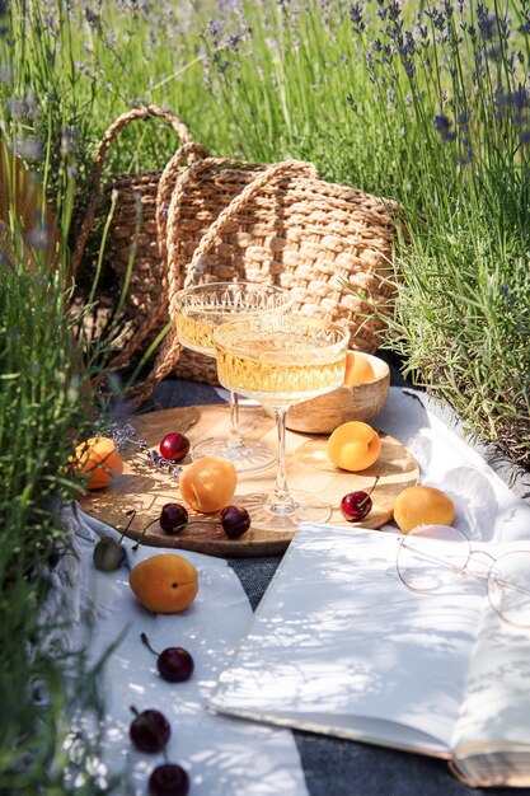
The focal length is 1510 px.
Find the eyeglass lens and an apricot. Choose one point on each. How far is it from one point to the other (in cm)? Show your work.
Eyeglass lens: at (432, 557), depth ≈ 105.7 cm
Apricot: at (164, 583), depth ≈ 102.6 cm
Offset across the image ≈ 18.6 cm
Depth offset = 105.7 - 102.6 = 3.1 cm
Total distance = sqrt(offset across the image^2 + depth offset^2) = sqrt(18.6^2 + 3.1^2) = 18.9 cm
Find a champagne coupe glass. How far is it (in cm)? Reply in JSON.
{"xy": [280, 385], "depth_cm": 112.2}
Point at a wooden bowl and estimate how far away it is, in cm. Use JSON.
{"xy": [343, 402], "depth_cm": 127.3}
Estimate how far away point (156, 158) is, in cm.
159.6
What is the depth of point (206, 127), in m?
1.712
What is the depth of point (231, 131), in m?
1.640
